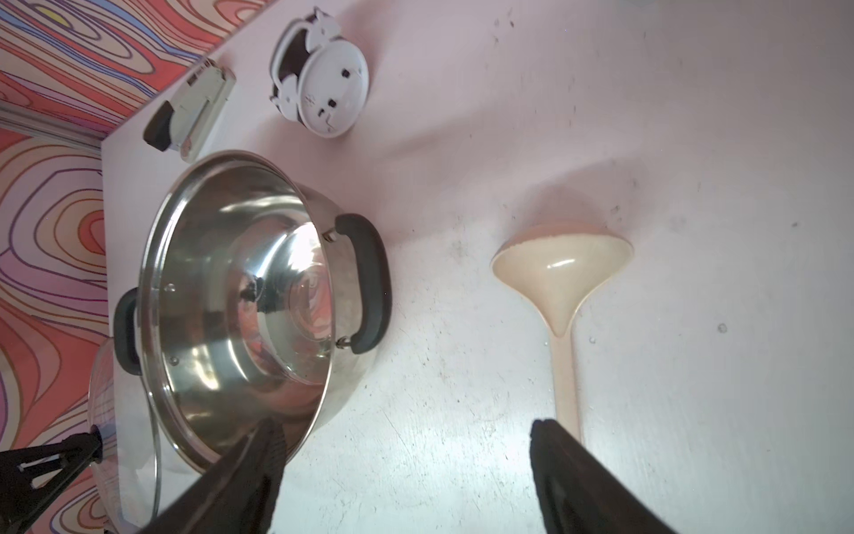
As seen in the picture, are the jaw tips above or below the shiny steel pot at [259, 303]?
below
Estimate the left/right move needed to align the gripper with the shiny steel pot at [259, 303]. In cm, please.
left: 20.7 cm
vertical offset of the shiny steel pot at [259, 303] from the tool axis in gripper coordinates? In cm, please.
down: 13.2 cm
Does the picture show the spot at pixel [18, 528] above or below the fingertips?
below
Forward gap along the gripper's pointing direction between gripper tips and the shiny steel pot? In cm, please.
around 27.4 cm
